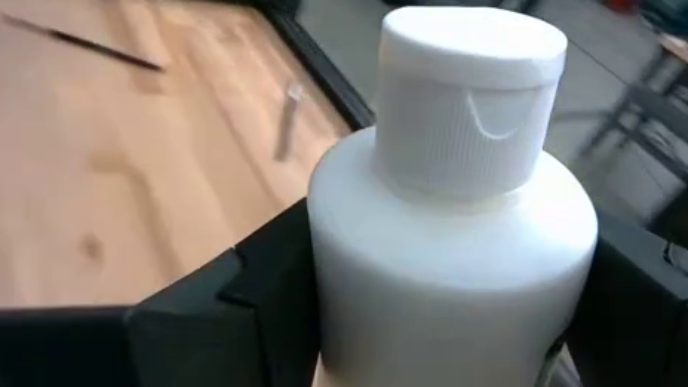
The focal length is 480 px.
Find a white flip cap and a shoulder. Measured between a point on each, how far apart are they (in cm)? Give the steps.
White flip cap: pixel (469, 88), depth ≈ 6.5 cm
Shoulder: pixel (358, 235), depth ≈ 7.2 cm
Gap across the image ≈ 2.6 cm
Depth gap = 7.2 - 6.5 = 0.7 cm
Straight-line distance = sqrt(gap across the image^2 + depth gap^2) = sqrt(2.6^2 + 0.7^2) = 2.7 cm
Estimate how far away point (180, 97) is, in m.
0.473
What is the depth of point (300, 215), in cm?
8.7
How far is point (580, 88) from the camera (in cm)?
378.9
